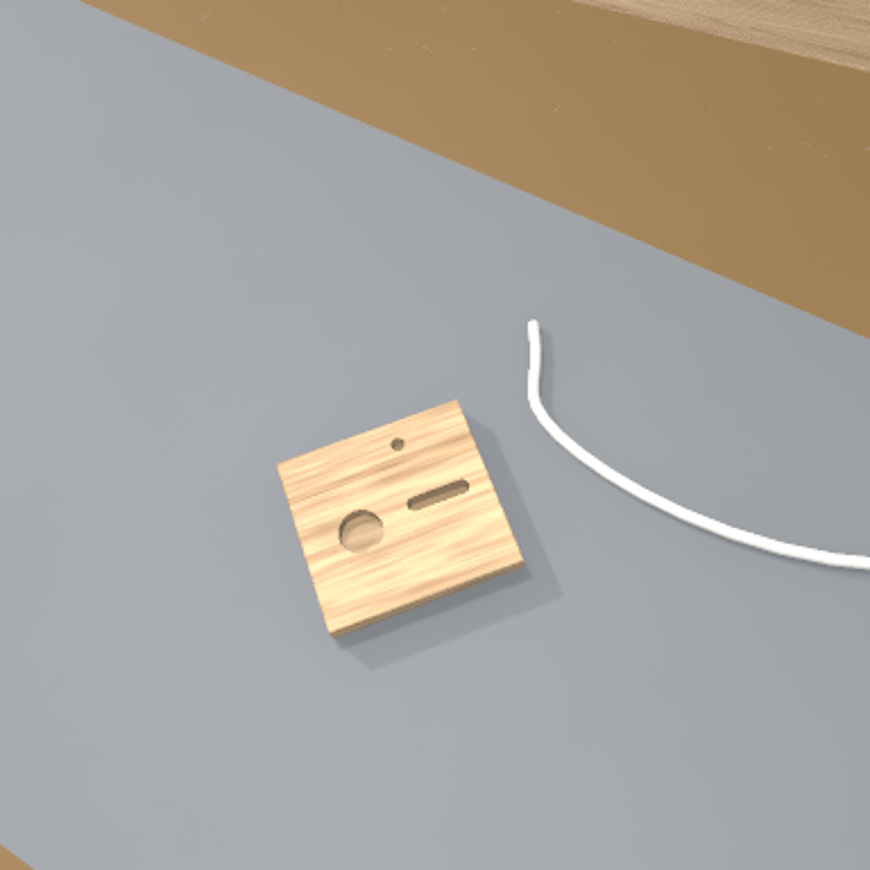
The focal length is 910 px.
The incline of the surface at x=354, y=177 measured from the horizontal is 0 deg.
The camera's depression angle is 66 deg.
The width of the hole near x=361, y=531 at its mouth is 0.6 inches.
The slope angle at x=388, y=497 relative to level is 0 deg.
